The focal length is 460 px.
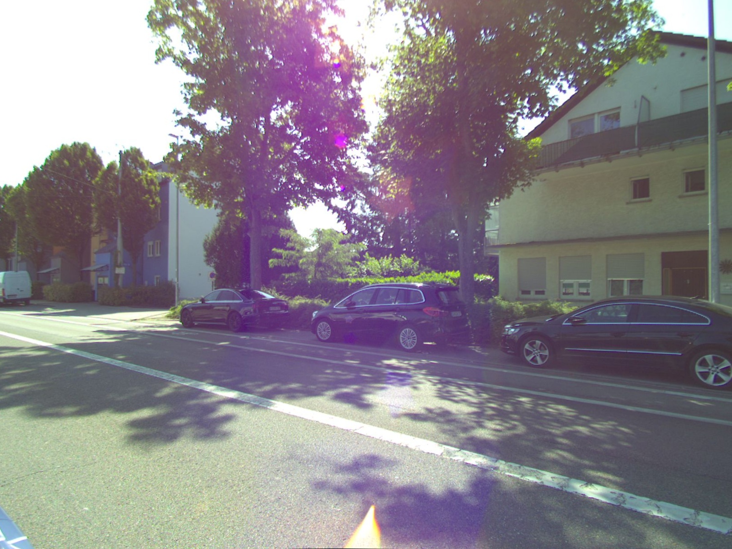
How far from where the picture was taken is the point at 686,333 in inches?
296

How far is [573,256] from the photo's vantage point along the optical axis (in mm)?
18769

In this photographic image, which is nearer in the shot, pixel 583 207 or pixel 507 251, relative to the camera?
pixel 583 207

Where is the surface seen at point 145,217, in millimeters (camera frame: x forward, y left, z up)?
(31003, 15336, 3808)

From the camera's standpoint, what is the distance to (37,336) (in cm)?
1260

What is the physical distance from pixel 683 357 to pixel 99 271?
1516 inches

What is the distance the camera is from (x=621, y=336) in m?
8.15

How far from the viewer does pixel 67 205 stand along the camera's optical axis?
3552 cm

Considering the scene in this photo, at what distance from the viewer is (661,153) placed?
15.9m

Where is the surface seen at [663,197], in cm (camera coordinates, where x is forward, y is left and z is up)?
(1654, -1038, 261)

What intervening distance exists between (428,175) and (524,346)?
5204mm

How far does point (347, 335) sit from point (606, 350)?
600 cm

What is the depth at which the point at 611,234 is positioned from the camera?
1769 cm

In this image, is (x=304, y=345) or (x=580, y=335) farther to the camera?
(x=304, y=345)

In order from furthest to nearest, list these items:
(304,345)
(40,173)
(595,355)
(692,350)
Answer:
(40,173) > (304,345) > (595,355) > (692,350)

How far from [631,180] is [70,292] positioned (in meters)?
38.6

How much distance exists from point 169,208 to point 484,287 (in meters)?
25.2

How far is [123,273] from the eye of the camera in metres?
31.2

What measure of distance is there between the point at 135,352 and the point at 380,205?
26219 mm

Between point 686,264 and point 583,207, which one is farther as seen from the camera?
point 583,207

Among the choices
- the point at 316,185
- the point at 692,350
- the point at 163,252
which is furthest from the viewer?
the point at 163,252

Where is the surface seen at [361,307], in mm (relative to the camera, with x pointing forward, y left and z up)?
(11958, 136, -841)

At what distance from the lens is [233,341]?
12.5 metres
